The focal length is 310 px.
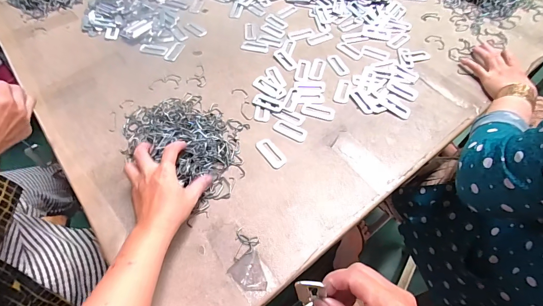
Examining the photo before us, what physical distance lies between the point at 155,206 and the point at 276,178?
188 millimetres

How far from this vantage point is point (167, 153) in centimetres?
44.3

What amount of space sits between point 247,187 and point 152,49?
396 millimetres

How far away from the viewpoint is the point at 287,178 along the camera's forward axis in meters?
0.501

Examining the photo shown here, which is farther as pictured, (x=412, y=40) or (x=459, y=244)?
(x=412, y=40)

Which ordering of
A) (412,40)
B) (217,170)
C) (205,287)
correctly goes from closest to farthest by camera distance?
1. (205,287)
2. (217,170)
3. (412,40)

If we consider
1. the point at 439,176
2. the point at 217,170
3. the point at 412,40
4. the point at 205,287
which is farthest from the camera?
the point at 412,40

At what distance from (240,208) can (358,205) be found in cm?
17.8

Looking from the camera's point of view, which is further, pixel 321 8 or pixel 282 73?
pixel 321 8

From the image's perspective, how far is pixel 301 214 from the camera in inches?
18.47

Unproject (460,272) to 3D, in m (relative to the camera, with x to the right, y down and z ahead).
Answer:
(0.310, 0.195, 0.513)

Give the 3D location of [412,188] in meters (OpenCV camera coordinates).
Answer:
(0.288, 0.073, 0.637)

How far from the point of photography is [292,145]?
0.532 meters

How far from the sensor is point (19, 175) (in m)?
0.685

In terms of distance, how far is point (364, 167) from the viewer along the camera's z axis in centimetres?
51.2

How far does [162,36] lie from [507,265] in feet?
2.474

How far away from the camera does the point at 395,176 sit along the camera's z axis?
1.643 ft

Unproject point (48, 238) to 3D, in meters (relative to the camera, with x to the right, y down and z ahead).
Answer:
(-0.384, 0.146, 0.537)

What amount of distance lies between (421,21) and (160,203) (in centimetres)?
68.8

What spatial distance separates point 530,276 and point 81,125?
2.396ft

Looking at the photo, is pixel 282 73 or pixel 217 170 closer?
pixel 217 170

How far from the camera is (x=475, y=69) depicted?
61.4 cm

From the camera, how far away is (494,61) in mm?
607
